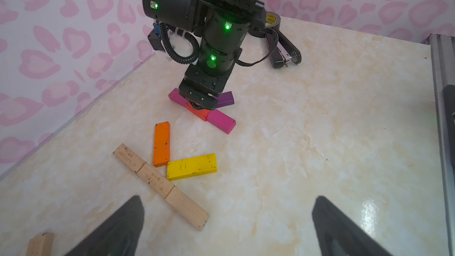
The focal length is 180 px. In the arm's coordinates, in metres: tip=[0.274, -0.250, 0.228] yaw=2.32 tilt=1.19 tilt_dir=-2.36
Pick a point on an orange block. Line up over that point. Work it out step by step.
Orange block: at (162, 143)
Going straight down, the gripper lands at: (242, 246)
Gap right in the picture ~ -0.153 m
Gap up in the picture ~ 0.159 m
Picture right, in the arm's axes = (cos(yaw), sin(yaw)) = (cos(2.32), sin(2.32)) = (-0.681, 0.732)
Picture up, in the arm's axes = (-sin(yaw), cos(yaw)) = (-0.732, -0.681)
Move = gap right * picture right + gap up * picture up = -0.153 * (-0.681, 0.732) + 0.159 * (-0.732, -0.681) = (-0.012, -0.220) m
Goal = tip + move = (0.274, -0.250) + (-0.012, -0.220) = (0.262, -0.470) m
Length of the move = sqrt((-0.012)**2 + (-0.220)**2) = 0.220 m
Already lined up (within 0.02 m)? 0.220 >= 0.02, so no
